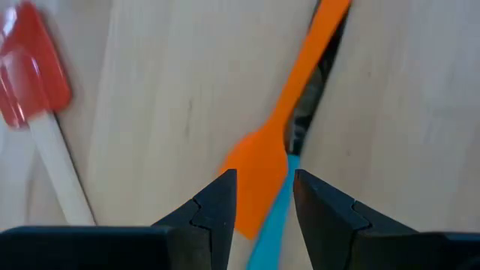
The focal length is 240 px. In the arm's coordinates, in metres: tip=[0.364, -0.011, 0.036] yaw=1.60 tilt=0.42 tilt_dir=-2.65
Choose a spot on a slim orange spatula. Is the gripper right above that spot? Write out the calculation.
Slim orange spatula: at (258, 176)
Going straight down, the gripper lands at: (271, 170)
Offset right in the image: about -0.008 m
Offset up in the image: about -0.004 m
Image right, in the arm's axes = (cos(yaw), sin(yaw)) = (cos(1.60), sin(1.60)) = (-0.029, 1.000)
Image up, in the arm's axes = (-sin(yaw), cos(yaw)) = (-1.000, -0.029)
Move = offset right * image right + offset up * image up = -0.008 * (-0.029, 1.000) + (-0.004) * (-1.000, -0.029) = (0.004, -0.008) m
New position = tip + move = (0.364, -0.011) + (0.004, -0.008) = (0.368, -0.019) m
Distance to move = sqrt(0.004^2 + (-0.008)^2) = 0.009 m
Lined up (within 0.02 m)? 0.009 < 0.02, so yes
